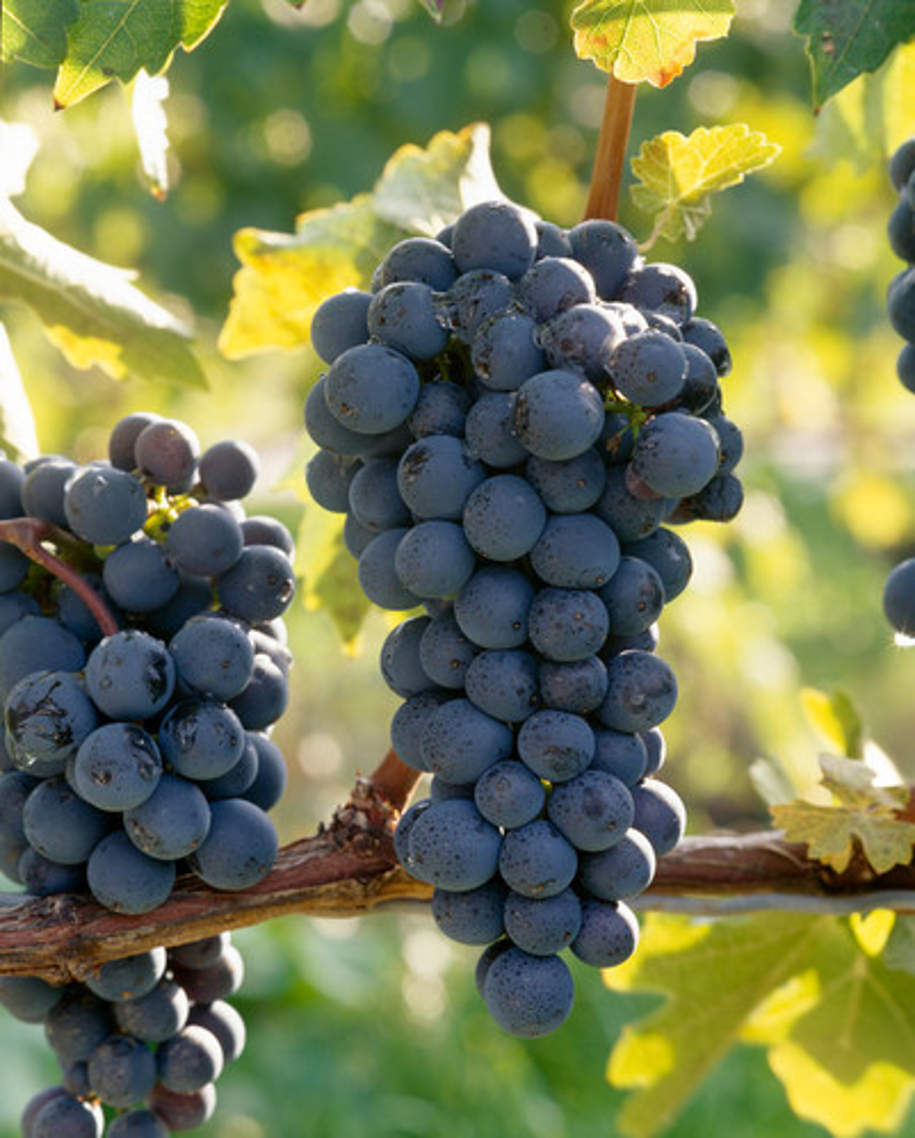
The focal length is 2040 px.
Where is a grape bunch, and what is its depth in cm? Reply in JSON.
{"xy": [525, 564], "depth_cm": 35.2}
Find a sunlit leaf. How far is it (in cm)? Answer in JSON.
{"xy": [350, 240], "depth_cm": 46.3}
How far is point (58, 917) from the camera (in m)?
0.371
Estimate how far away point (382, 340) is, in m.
0.350
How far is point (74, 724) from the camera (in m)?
0.360
